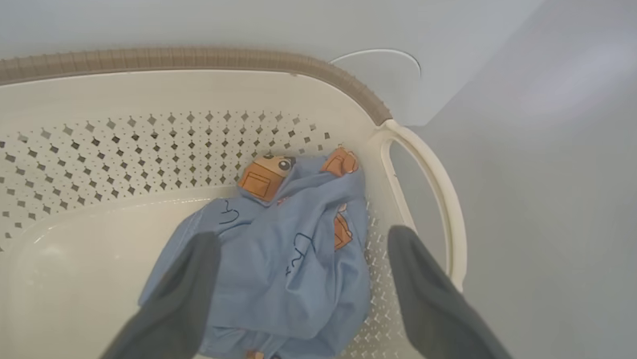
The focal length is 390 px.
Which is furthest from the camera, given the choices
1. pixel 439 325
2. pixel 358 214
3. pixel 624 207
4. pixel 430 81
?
pixel 624 207

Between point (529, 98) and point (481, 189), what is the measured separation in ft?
0.571

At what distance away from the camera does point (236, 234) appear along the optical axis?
0.320 m

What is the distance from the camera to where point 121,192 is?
0.338 metres

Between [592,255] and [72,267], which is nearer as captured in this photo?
[72,267]

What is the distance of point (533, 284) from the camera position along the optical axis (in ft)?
1.352

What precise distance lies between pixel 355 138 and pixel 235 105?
0.091 m

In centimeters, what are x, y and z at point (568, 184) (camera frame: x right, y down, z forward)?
(30.7, 0.6, 47.9)

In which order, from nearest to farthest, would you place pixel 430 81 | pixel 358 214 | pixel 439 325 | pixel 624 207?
pixel 439 325
pixel 358 214
pixel 430 81
pixel 624 207

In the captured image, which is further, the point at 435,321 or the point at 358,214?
the point at 358,214

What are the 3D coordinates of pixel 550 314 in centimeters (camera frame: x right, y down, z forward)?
(24.3, 14.1, 40.2)

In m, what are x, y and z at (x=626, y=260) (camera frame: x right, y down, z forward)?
(0.363, 0.095, 0.451)

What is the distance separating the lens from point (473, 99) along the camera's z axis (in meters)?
0.504

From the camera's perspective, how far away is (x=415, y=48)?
12.14 inches

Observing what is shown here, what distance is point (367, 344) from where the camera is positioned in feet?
0.930

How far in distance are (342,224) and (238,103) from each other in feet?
0.383

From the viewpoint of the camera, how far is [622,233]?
0.467m

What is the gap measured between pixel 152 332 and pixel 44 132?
246 mm

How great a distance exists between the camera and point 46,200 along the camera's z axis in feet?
0.999

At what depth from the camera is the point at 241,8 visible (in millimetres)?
241

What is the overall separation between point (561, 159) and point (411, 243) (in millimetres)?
493

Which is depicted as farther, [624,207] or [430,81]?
[624,207]

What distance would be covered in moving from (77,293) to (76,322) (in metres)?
0.023
